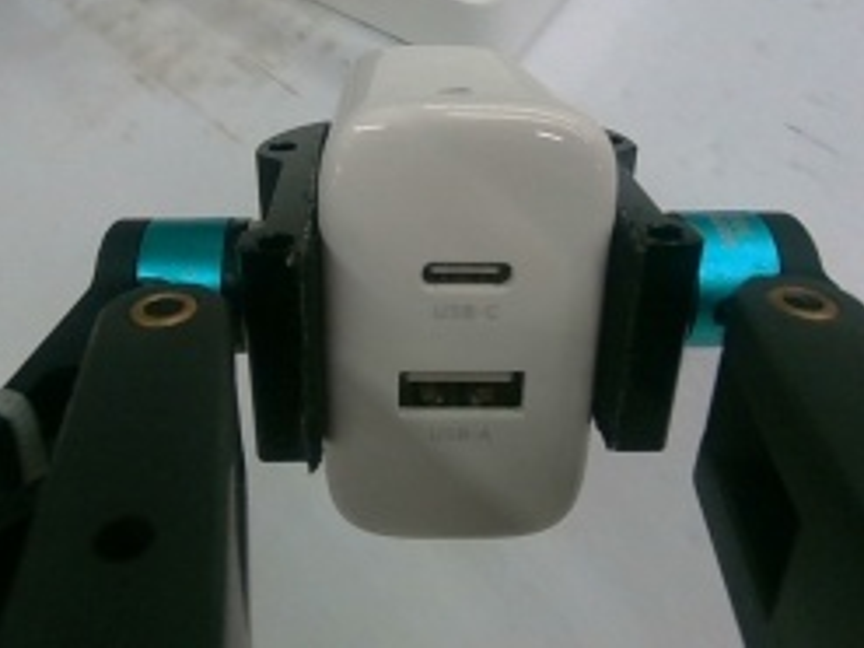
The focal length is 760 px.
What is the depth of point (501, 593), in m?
0.159
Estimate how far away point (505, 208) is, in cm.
8.6
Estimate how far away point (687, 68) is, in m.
0.210
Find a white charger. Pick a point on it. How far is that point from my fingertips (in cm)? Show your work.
Where the fingertips would meet: at (437, 271), depth ~ 11.2 cm
White charger: at (466, 295), depth ~ 8.9 cm
Ahead = object depth - fingertip depth = 8.9 - 11.2 = -2.3 cm
Right of the fingertips ~ 0.2 cm
Down from the fingertips ~ 0.2 cm
Straight-line distance = sqrt(ahead**2 + right**2 + down**2) = sqrt((-2.3)**2 + 0.2**2 + 0.2**2) = 2.3 cm
